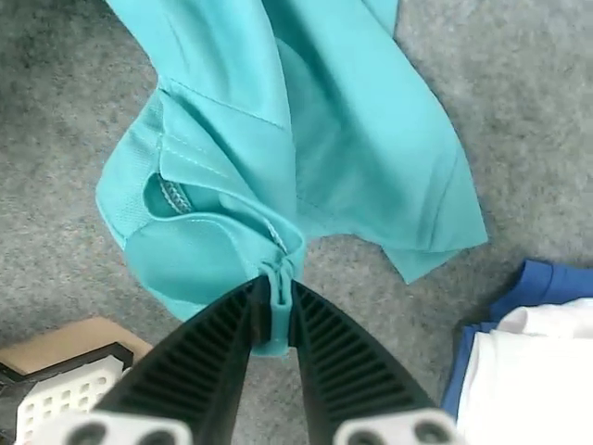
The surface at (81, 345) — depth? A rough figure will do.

254 millimeters

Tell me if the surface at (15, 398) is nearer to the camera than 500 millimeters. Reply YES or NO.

YES

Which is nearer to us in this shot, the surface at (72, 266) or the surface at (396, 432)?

the surface at (396, 432)

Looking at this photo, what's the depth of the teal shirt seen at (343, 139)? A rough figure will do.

237 millimeters

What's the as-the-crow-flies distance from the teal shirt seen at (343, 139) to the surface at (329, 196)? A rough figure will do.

33 millimeters

